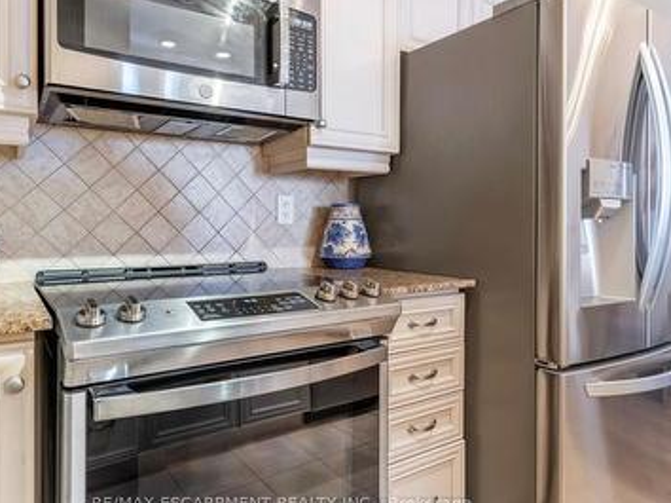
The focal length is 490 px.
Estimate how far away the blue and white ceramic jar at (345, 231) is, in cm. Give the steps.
Edges: (345, 202), (345, 269)
Physical span: about 26.5 cm
Span in pixels = 269 - 202 = 67 px
Depth = focal length * physical span / span in pixels = 490 * 26.5 / 67 = 193.8 cm
